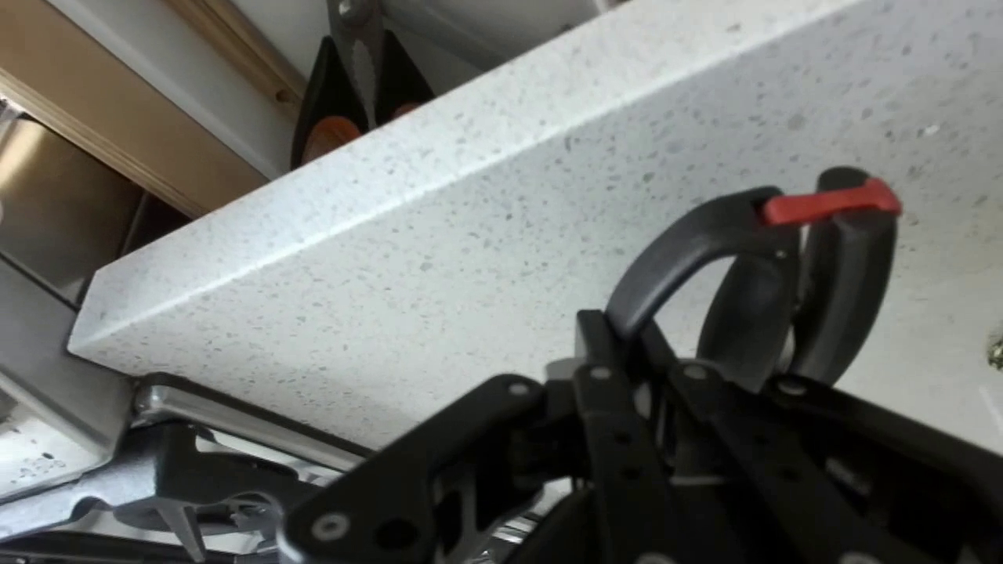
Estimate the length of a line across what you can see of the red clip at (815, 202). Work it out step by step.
Actual size ≈ 3.1 cm
Edges: (761, 208), (894, 195)
Size in pixels = √((894 − 761)² + (208 − 195)²) = 134 px
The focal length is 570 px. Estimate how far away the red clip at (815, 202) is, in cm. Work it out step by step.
Distance = focal length × actual size ÷ size in pixels = 570 × 3.1 ÷ 134 = 13.2 cm
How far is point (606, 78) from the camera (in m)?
0.153
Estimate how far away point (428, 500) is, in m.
0.091
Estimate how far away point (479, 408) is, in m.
0.112
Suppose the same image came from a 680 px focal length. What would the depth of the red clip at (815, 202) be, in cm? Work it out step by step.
Distance = focal length × actual size ÷ size in pixels = 680 × 3.1 ÷ 134 = 15.7 cm
